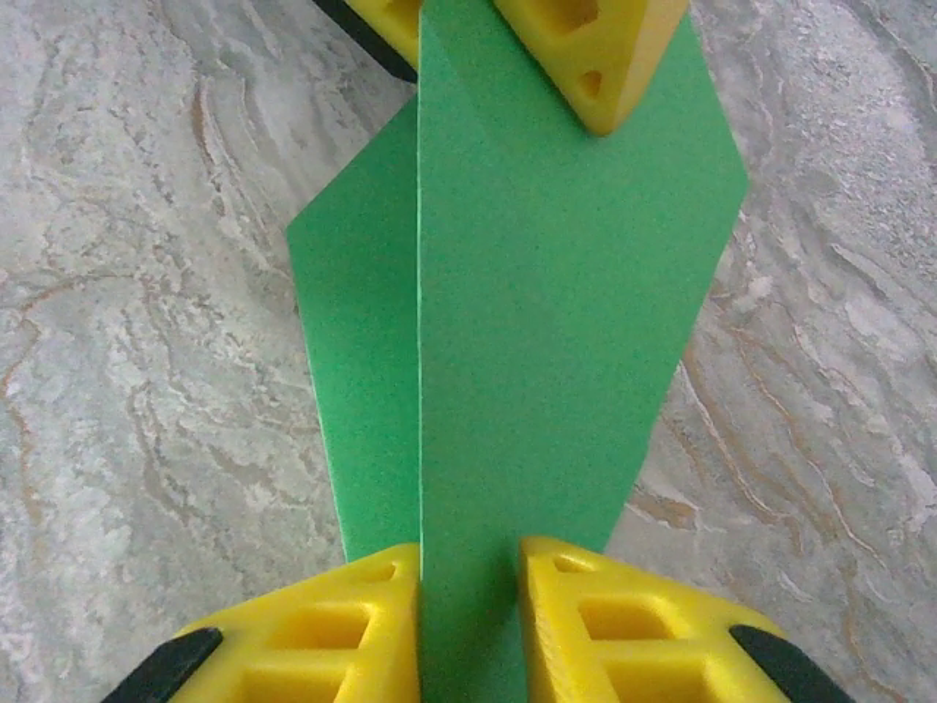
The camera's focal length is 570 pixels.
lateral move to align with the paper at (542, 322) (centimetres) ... 1.2 to the right
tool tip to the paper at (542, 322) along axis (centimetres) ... 2.5
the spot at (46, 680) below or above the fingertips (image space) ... below
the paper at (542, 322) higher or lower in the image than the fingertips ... higher
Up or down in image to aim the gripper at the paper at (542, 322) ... up
